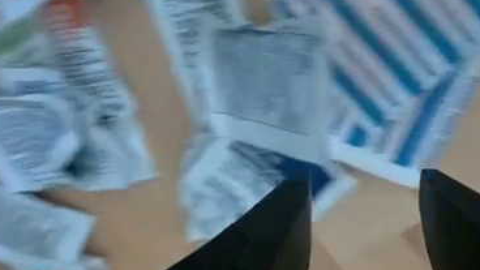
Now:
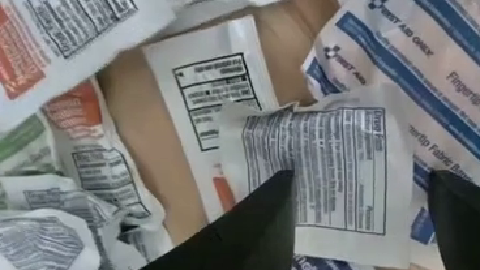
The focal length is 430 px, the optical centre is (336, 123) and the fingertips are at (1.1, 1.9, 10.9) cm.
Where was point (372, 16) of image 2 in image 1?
out of view
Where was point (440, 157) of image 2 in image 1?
[365, 73]
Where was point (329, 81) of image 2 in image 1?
[285, 9]
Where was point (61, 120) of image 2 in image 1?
[53, 23]
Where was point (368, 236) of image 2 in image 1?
[296, 135]
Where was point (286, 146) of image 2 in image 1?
[245, 55]
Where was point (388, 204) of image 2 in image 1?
[316, 110]
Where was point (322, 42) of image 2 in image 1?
out of view
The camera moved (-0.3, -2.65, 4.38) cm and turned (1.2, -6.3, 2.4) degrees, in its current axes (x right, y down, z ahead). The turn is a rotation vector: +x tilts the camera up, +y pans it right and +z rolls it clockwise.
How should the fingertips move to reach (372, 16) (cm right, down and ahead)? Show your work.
In image 1: out of view, so can't triangulate
Estimated depth ~ 10.1 cm
Right of the camera = (x - centre x) * depth / focal length = (372 - 336) * 10.1 / 430 = 0.8 cm
Down from the camera = (y - centre y) * depth / focal length = (16 - 123) * 10.1 / 430 = -2.5 cm
From the fingertips = (right, down, depth) - fingertips = (0.8, -2.5, 10.1) - (1.1, 1.9, 10.9) = (-0.3, -4.4, -0.8) cm
Between the fingers? no
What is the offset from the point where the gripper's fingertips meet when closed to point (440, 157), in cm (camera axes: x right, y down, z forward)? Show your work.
In image 1: (365, 73)
Lens distortion: small
Corrected for the turn = (365, 73) rotated by (-1.2, 6.3, -2.4) degrees = (411, 79)
Disparity in y = 79 - 157 = -78 px
Pixels from centre = 79 - 123 = -44 px
Depth = (focal length * move down - pixels from centre * move ahead) / disparity = (430 * (-2.65) - (-44) * 4.38) / (-78) = (-1139.5 - (-192.72)) / (-78) = -946.78 / (-78) = 12.1 cm
Right of the camera = (x - centre x) * depth / focal length = (440 - 336) * 12.1 / 430 = 2.9 cm
Down from the camera = (y - centre y) * depth / focal length = (157 - 123) * 12.1 / 430 = 1.0 cm
From the fingertips = (right, down, depth) - fingertips = (2.9, 1.0, 12.1) - (1.1, 1.9, 10.9) = (1.8, -0.9, 1.2) cm
Between the fingers? maybe
